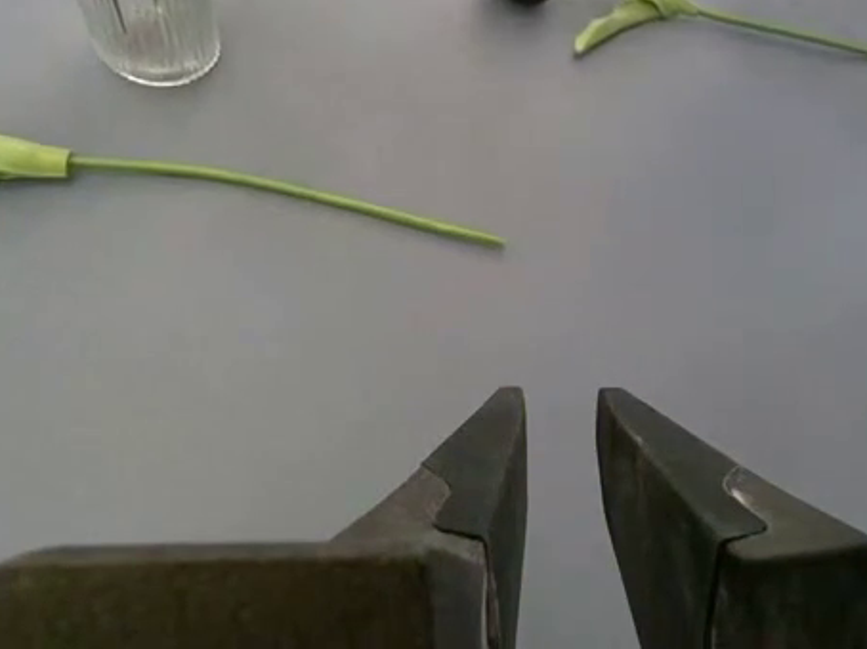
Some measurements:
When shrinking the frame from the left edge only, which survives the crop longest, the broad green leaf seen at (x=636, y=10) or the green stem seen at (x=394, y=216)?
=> the broad green leaf
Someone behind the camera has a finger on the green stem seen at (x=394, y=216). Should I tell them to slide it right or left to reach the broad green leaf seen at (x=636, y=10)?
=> right
